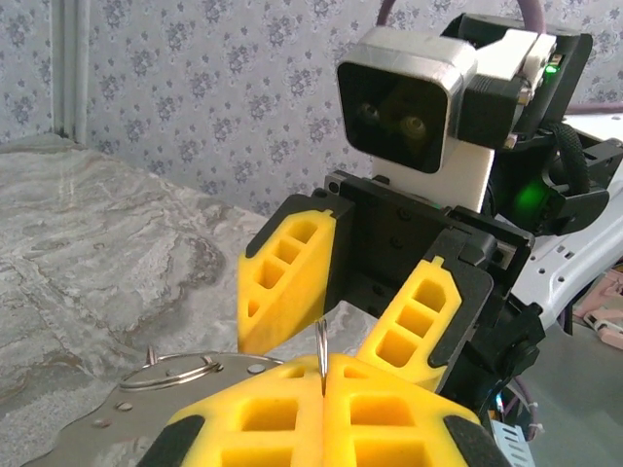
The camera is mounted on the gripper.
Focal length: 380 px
Is the spot at pixel (387, 48) less than 6 cm away from where the picture was taken?
Answer: no
What's the range from the camera to the spot at pixel (79, 413)? Use cm. A rough figure will do. Number only.
Answer: 31
Estimate depth: the spot at pixel (54, 410). Use cm. A rough figure will do. Number only.
Answer: 30
Estimate, in the real 3D scene, the distance from the spot at pixel (176, 308) to the spot at pixel (386, 230). Use cm. A rough figure will do. Number only.
Answer: 34
Quick one: the spot at pixel (227, 301) or the spot at pixel (173, 45), which is farther out from the camera?
Answer: spot at pixel (173, 45)
